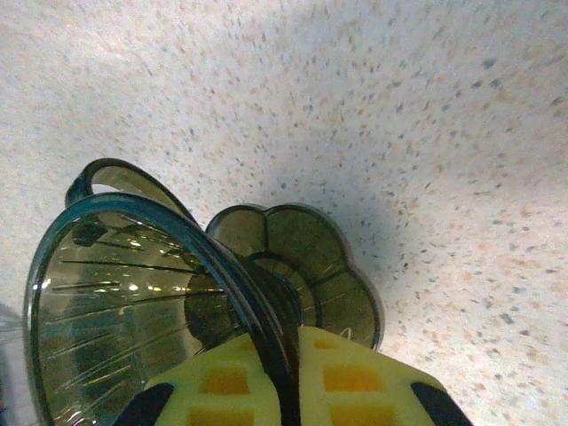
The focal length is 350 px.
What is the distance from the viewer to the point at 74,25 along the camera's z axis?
0.978 ft

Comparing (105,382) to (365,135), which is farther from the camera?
(365,135)

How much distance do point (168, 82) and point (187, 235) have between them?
201 millimetres

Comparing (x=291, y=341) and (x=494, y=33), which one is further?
(x=494, y=33)

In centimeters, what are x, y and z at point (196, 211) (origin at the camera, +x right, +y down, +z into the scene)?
(-5.9, -0.3, 23.0)

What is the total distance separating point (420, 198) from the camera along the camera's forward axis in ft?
0.518

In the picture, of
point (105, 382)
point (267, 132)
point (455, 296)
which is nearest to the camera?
point (105, 382)

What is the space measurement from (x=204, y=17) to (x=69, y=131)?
0.568 ft

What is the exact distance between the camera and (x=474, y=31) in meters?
0.144

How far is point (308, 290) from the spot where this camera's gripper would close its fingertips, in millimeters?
48

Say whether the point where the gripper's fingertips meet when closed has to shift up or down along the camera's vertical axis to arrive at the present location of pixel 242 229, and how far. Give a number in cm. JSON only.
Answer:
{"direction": "up", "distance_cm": 2.9}

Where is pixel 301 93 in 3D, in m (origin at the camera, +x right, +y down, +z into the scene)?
(0.009, -0.066, 0.187)

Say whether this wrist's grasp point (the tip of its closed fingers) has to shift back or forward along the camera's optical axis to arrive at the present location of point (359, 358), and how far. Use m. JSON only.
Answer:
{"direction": "back", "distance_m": 0.022}

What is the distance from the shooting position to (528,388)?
0.455ft

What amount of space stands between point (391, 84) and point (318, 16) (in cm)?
5.7

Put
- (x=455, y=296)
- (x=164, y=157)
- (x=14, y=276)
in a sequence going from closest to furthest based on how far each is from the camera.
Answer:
(x=455, y=296), (x=164, y=157), (x=14, y=276)

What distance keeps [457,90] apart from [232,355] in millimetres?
141

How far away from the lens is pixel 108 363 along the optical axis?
132 millimetres

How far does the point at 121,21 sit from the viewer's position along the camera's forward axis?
265 millimetres

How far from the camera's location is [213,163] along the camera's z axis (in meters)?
0.221

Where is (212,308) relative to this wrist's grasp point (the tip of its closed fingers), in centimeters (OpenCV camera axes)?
(-3.3, 0.5, 5.6)

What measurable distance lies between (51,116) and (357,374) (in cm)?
36.8

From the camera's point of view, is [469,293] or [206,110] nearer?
[469,293]

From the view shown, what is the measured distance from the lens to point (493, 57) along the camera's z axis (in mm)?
141

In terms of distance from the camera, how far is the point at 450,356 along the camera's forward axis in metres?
0.153

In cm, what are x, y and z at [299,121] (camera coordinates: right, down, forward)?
(0.8, -5.2, 18.8)

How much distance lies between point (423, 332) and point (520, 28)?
13.3 cm
